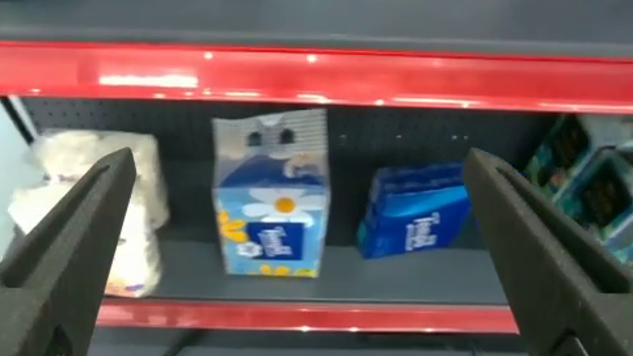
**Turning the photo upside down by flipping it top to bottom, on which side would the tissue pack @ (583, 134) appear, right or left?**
Right.

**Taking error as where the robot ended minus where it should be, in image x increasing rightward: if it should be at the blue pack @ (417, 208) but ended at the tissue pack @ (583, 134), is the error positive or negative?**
Positive.

